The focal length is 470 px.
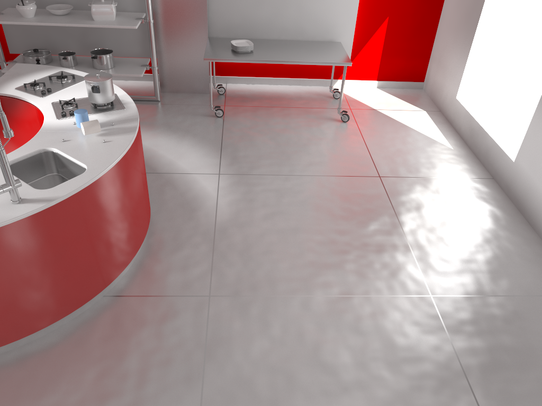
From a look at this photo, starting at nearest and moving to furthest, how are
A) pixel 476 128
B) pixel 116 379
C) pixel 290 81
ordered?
pixel 116 379, pixel 476 128, pixel 290 81

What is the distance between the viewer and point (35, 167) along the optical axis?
2829 millimetres

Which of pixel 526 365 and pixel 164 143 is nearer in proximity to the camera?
pixel 526 365

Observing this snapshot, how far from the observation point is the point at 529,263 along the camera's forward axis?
3.52m

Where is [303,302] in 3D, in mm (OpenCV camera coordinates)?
(215, 655, 3096)

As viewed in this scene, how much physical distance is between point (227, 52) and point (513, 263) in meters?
3.42

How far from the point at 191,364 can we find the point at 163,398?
0.80ft

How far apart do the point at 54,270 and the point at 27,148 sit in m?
0.78

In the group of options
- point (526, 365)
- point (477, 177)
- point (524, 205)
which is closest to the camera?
point (526, 365)

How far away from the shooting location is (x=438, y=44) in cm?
577

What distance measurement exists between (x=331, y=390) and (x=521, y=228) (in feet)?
7.56

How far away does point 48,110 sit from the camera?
128 inches

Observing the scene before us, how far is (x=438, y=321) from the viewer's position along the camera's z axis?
3.02m

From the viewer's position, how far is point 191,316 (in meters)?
2.95

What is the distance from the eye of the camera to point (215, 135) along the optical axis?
4912mm

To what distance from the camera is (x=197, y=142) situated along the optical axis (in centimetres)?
477

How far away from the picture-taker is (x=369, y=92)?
6.08 m

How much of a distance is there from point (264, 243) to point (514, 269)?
6.07 feet

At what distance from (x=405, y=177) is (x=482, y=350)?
194cm

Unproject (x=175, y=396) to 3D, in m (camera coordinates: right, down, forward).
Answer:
(-0.51, 1.04, 2.51)

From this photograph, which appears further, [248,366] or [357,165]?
[357,165]

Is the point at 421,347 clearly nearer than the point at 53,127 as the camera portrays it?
Yes

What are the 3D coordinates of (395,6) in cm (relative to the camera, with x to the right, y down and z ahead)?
(150, -236, 563)
